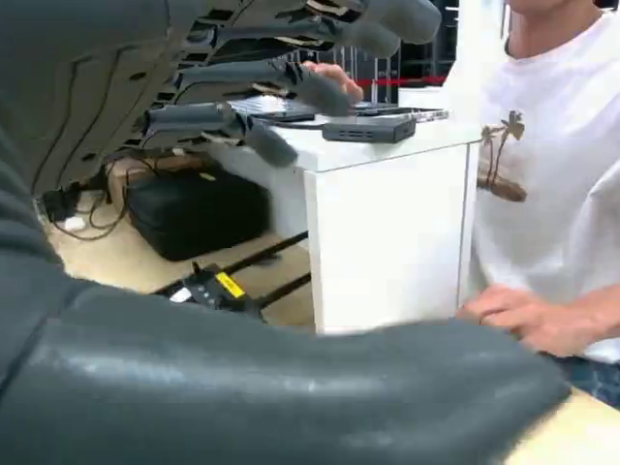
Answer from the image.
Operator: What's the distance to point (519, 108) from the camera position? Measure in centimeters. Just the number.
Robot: 58.0
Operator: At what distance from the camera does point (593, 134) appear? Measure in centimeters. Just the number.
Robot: 51.2
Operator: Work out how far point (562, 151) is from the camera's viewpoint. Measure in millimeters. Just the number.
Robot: 542
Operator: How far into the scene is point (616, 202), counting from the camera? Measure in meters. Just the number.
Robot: 0.520
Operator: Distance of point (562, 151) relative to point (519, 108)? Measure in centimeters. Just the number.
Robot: 8.9
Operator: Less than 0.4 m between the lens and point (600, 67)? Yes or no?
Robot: no
